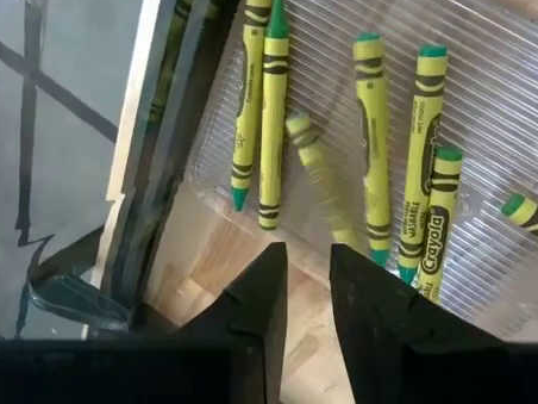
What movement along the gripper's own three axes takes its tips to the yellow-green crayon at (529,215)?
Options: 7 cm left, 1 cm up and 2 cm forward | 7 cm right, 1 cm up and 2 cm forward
7 cm right, 1 cm up and 2 cm forward
